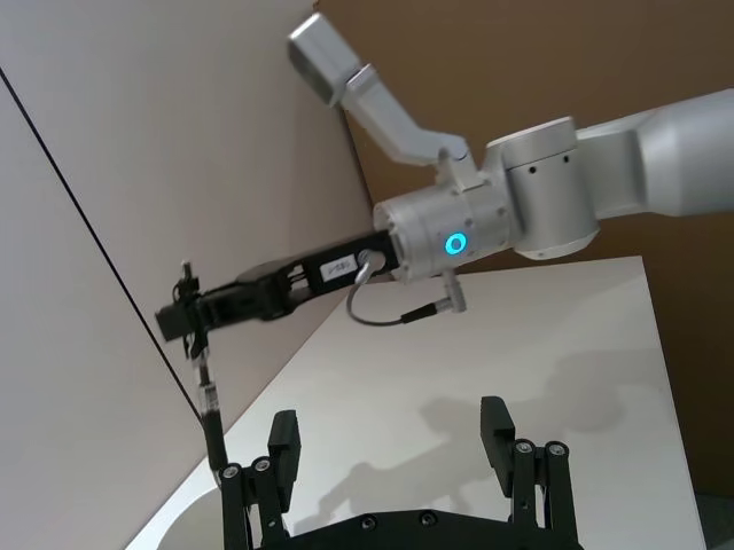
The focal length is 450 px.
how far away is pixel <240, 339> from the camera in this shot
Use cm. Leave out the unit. 62.8
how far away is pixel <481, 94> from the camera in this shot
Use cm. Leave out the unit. 74.1
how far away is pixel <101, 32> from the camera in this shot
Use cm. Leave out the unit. 48.9
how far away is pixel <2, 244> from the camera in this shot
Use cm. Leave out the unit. 39.1
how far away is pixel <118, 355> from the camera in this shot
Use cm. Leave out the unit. 47.2
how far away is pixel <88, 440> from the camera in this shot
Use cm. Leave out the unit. 43.6
